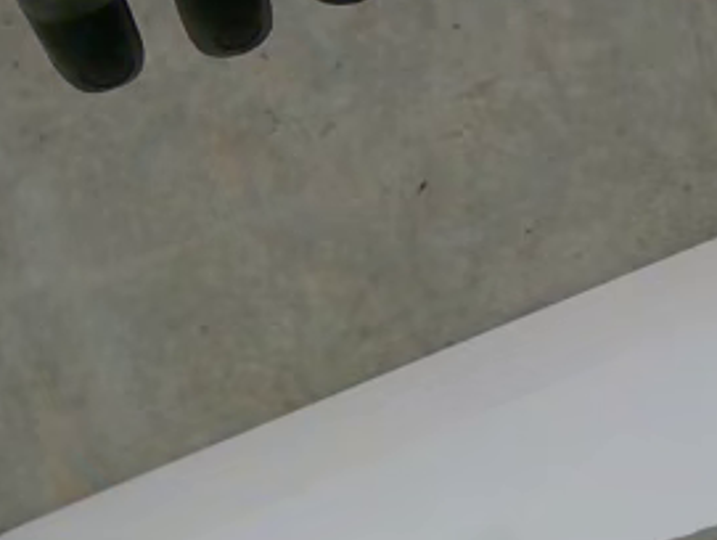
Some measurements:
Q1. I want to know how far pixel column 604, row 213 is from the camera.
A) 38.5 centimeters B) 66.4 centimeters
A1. B)

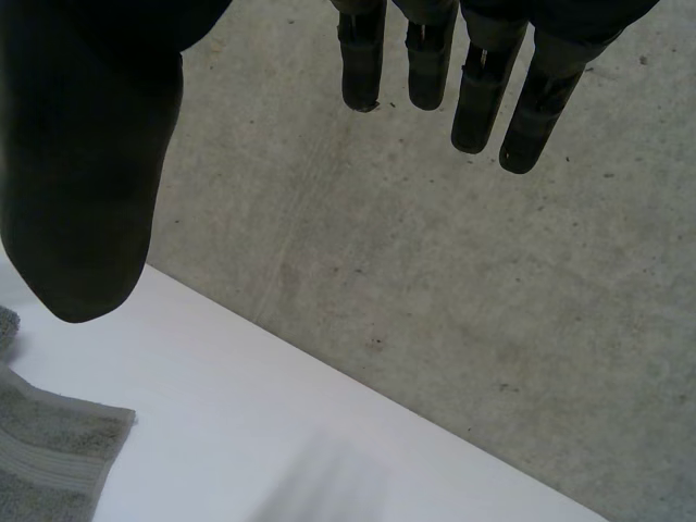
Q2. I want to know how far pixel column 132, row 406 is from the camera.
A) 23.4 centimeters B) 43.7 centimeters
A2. B)

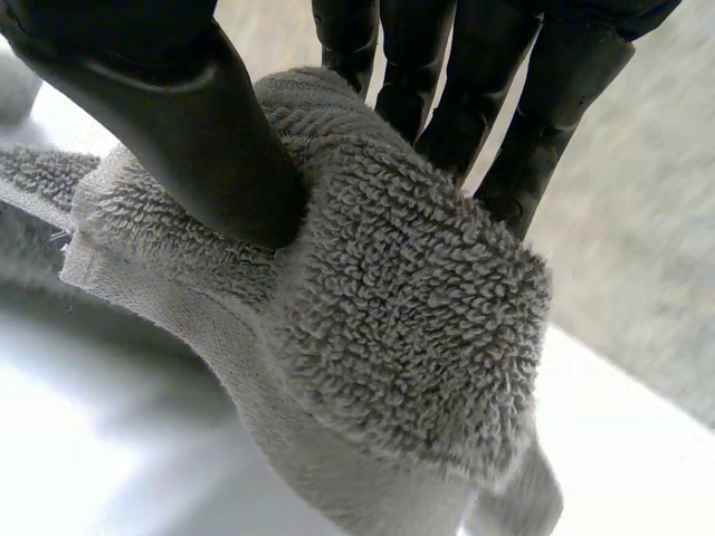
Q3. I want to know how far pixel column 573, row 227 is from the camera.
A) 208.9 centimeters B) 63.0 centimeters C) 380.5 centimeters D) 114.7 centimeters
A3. B)

